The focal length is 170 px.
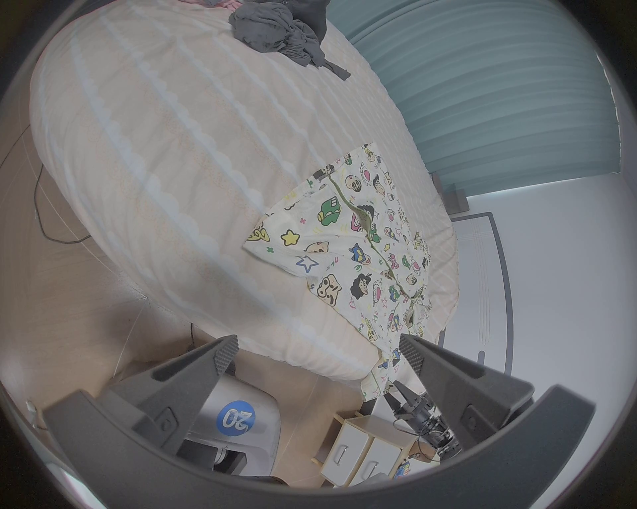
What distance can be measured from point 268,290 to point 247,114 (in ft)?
0.79

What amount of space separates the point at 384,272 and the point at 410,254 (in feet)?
0.55

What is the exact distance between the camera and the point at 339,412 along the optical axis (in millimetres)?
811

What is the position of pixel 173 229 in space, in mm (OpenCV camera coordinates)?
(-138, -24, 133)

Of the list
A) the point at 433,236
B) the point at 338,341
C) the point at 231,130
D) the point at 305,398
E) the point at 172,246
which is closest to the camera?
the point at 172,246

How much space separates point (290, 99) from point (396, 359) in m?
0.62

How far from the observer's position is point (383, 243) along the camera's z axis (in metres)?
0.38

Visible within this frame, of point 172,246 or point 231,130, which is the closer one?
point 172,246

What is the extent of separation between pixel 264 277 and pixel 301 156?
193 mm

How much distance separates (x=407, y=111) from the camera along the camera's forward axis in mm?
1051

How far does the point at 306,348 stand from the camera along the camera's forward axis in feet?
0.78

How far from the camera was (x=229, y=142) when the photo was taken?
0.17 m

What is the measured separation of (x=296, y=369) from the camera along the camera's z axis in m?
0.68

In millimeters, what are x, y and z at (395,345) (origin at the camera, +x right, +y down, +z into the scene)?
(196, 228, 380)

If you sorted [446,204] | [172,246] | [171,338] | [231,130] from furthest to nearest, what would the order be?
[446,204]
[171,338]
[231,130]
[172,246]

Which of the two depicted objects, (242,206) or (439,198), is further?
(439,198)

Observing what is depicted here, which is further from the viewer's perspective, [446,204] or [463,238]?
[446,204]

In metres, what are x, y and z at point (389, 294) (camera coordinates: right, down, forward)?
(0.170, 0.094, 0.385)

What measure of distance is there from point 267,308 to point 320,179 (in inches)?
8.44

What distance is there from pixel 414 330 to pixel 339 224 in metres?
0.44

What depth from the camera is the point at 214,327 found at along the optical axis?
18.9 cm

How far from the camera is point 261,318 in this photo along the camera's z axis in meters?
0.19

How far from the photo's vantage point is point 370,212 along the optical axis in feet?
1.08
